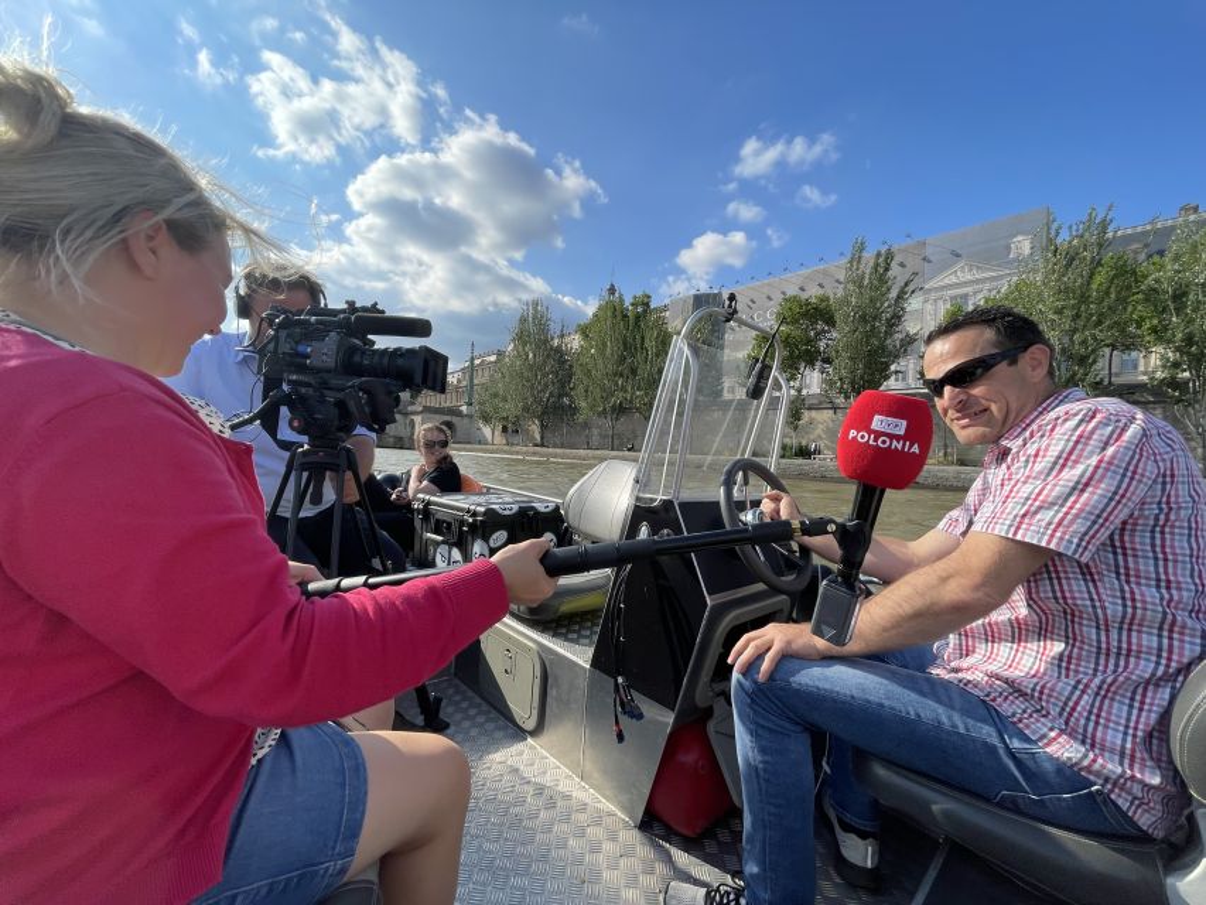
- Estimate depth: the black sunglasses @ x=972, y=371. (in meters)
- Roughly 0.943 meters.
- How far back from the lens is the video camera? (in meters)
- Roughly 1.090 meters.
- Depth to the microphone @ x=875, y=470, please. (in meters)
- Roughly 0.772 meters.
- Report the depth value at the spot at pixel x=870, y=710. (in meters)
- Roughly 0.833 meters.
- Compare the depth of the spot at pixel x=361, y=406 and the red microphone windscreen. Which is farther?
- The spot at pixel x=361, y=406.
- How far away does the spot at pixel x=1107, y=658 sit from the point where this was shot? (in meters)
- Roughly 0.767 meters.
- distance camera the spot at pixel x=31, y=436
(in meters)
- Roughly 0.441 meters.
